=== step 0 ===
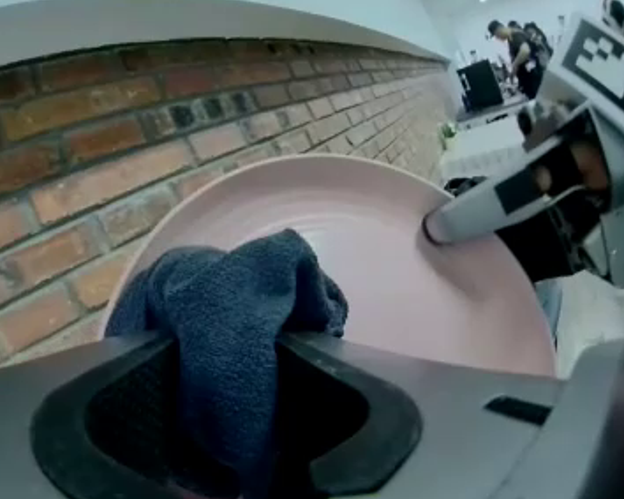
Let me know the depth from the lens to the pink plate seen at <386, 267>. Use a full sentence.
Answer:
The depth at the pink plate seen at <386, 267> is 0.191 meters.
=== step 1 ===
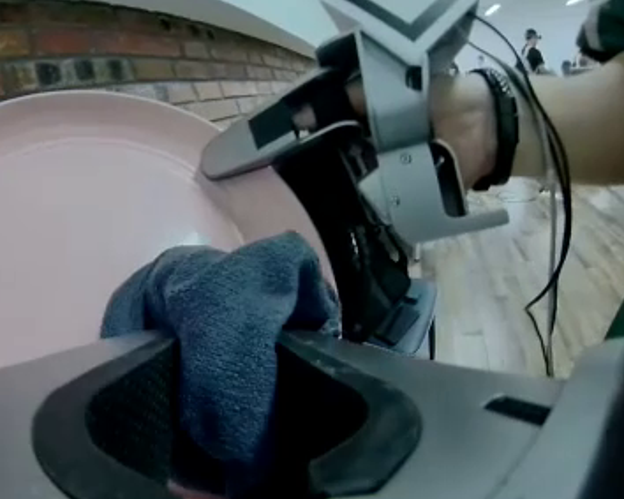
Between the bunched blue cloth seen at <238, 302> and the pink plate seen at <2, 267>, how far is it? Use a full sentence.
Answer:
The pink plate seen at <2, 267> and the bunched blue cloth seen at <238, 302> sit about 0.149 meters from each other.
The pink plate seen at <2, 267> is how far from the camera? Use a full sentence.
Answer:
The range from the camera to the pink plate seen at <2, 267> is 0.088 meters.
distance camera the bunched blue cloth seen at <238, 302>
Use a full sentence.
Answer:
The depth at the bunched blue cloth seen at <238, 302> is 0.093 meters.
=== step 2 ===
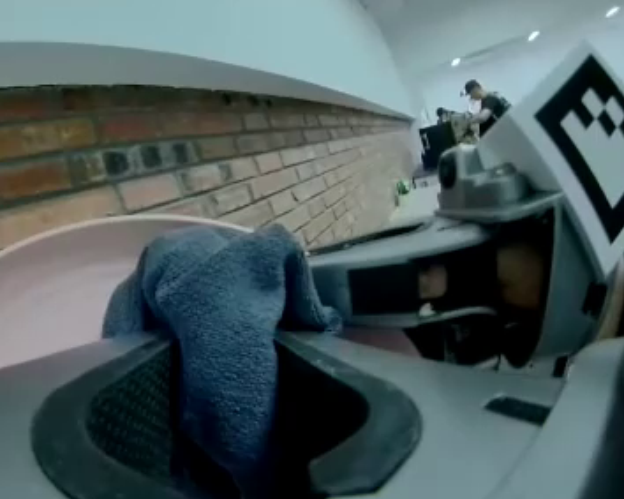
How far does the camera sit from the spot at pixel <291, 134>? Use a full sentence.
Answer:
Looking through the camera, the spot at pixel <291, 134> is about 0.773 meters away.
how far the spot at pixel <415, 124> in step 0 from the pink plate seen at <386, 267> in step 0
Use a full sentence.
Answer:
The straight-line distance between the spot at pixel <415, 124> in step 0 and the pink plate seen at <386, 267> in step 0 is 1.358 meters.
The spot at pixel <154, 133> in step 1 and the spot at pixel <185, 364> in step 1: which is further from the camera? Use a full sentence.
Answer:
Of the two, the spot at pixel <154, 133> in step 1 and the spot at pixel <185, 364> in step 1, the farther is the spot at pixel <154, 133> in step 1.
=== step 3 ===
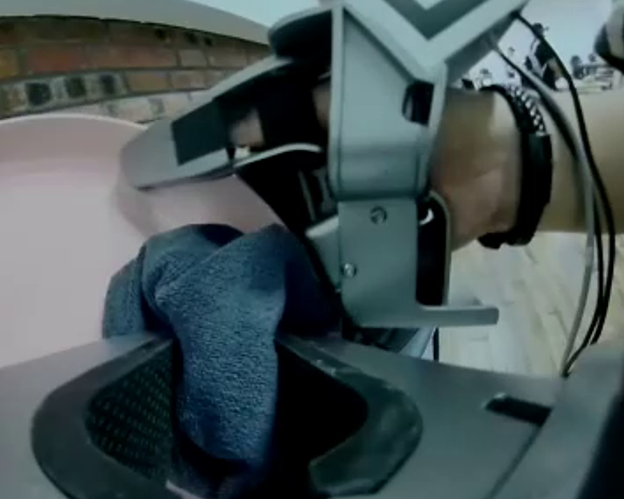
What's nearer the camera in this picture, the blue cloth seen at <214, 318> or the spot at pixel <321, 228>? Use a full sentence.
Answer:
Of the two, the blue cloth seen at <214, 318> and the spot at pixel <321, 228>, the one nearest the camera is the blue cloth seen at <214, 318>.
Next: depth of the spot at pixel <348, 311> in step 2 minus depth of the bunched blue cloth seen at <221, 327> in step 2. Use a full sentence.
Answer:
Depth-wise, the spot at pixel <348, 311> in step 2 exceeds the bunched blue cloth seen at <221, 327> in step 2 by 0.027 meters.
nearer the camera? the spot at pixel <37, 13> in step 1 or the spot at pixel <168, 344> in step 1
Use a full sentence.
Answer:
Measured from the camera, the closer of the spot at pixel <37, 13> in step 1 and the spot at pixel <168, 344> in step 1 is the spot at pixel <168, 344> in step 1.
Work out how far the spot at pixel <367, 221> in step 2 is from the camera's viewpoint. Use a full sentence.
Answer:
The camera sees the spot at pixel <367, 221> in step 2 at a depth of 1.291 meters.
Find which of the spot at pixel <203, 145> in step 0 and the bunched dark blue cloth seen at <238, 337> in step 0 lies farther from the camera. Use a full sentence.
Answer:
Between the spot at pixel <203, 145> in step 0 and the bunched dark blue cloth seen at <238, 337> in step 0, the object deeper in the scene is the spot at pixel <203, 145> in step 0.
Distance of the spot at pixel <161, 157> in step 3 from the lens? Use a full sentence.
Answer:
From where the picture was taken, the spot at pixel <161, 157> in step 3 is about 0.098 meters away.
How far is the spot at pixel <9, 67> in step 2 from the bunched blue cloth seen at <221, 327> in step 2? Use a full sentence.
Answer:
Between the spot at pixel <9, 67> in step 2 and the bunched blue cloth seen at <221, 327> in step 2, the distance is 0.330 meters.
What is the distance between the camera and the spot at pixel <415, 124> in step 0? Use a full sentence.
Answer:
The distance between the lens and the spot at pixel <415, 124> in step 0 is 1.296 meters.
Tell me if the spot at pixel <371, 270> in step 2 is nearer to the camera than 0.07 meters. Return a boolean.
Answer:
false
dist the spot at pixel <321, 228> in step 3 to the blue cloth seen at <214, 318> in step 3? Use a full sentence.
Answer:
Measured point to point, the spot at pixel <321, 228> in step 3 and the blue cloth seen at <214, 318> in step 3 are 0.053 meters apart.
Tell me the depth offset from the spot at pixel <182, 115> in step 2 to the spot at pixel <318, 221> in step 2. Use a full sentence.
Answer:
Along the optical axis, the spot at pixel <318, 221> in step 2 is offset behind the spot at pixel <182, 115> in step 2 by 0.442 meters.
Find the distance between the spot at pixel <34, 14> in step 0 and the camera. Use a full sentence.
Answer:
By my estimate, the spot at pixel <34, 14> in step 0 is 0.088 meters from the camera.
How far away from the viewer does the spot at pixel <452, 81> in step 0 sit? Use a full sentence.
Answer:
The z-distance from the camera to the spot at pixel <452, 81> in step 0 is 3.181 meters.
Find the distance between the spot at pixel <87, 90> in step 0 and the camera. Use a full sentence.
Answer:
The depth at the spot at pixel <87, 90> in step 0 is 0.223 meters.
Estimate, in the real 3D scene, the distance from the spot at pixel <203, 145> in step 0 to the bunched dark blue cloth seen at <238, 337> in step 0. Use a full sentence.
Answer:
The vector from the spot at pixel <203, 145> in step 0 to the bunched dark blue cloth seen at <238, 337> in step 0 has a length of 0.378 meters.
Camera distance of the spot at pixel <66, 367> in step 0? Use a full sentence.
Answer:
The photo places the spot at pixel <66, 367> in step 0 at a depth of 0.047 meters.
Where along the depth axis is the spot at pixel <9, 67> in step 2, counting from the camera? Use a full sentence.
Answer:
The spot at pixel <9, 67> in step 2 sits 0.109 meters from the camera.
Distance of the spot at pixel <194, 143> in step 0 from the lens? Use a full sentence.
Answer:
The photo places the spot at pixel <194, 143> in step 0 at a depth of 0.358 meters.
